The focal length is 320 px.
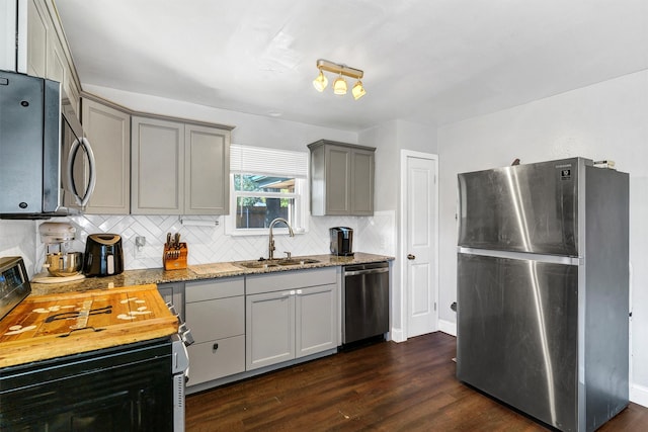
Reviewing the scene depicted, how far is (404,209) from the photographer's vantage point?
3.66 m

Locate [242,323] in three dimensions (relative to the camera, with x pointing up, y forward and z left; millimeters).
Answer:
(-897, 2693, 681)

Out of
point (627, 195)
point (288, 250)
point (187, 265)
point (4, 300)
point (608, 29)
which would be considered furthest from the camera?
point (288, 250)

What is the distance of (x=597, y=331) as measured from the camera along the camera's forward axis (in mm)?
2082

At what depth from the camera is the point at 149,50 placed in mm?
2135

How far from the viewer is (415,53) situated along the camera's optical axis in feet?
7.12

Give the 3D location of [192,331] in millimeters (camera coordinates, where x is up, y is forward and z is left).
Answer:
(-883, 2465, 1003)

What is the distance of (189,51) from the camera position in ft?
7.05

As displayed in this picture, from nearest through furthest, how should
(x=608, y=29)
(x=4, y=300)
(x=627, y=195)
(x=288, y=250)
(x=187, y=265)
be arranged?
(x=4, y=300), (x=608, y=29), (x=627, y=195), (x=187, y=265), (x=288, y=250)

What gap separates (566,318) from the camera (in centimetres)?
202

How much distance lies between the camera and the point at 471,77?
8.39 feet

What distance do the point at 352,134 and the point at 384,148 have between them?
0.59 metres

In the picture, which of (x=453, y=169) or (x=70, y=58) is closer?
(x=70, y=58)

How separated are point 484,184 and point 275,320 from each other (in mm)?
2073

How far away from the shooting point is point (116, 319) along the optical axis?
4.62 ft

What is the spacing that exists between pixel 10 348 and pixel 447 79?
2971mm

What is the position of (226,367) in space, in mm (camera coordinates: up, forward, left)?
(-1230, 2609, 791)

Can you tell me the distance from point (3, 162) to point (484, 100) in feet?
11.2

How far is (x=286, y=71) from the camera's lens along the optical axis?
2436mm

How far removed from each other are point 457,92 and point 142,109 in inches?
111

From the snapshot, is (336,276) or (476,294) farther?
(336,276)

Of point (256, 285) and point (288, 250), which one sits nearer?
point (256, 285)

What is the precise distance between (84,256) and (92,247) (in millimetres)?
120
